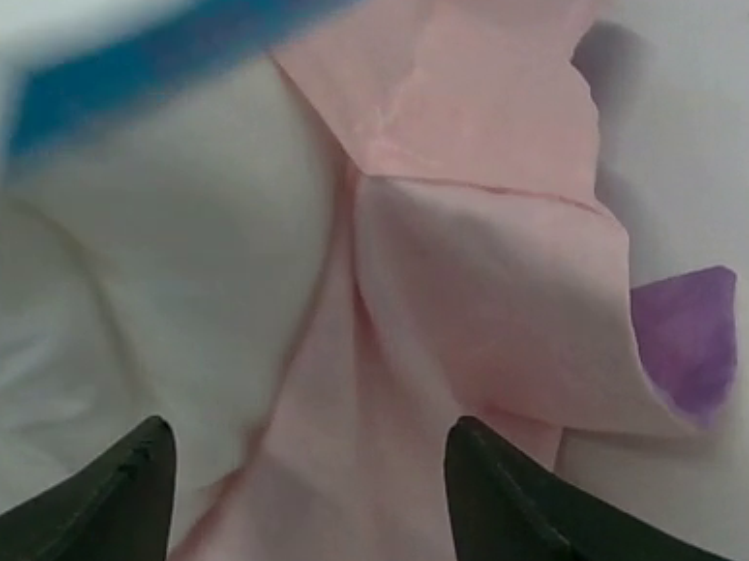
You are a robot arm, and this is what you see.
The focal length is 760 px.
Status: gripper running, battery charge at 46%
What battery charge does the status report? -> 46%
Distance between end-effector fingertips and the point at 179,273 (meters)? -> 0.061 m
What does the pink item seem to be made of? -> Soft fabric
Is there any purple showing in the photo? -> Yes, there is a small purple patch at the right side.
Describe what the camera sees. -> A folded and rumpled pink cloth lies on a pale surface, with a purple piece poking out beside it. Whitish, soft-looking material is on the left, and a blurry white and blue object is close to the camera at the top left. Two dark gripper fingertips show along the bottom edge.
